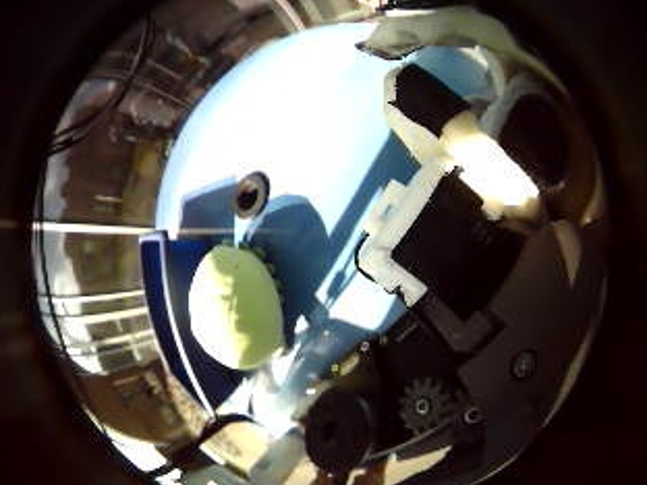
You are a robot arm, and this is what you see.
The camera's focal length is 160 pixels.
depth order the blue table @ x=301, y=131 vs the spot at x=204, y=158 - farther - The spot at x=204, y=158.
the spot at x=316, y=150 distance from lens - 0.19 m.
the spot at x=239, y=297 z-depth - 0.12 m.
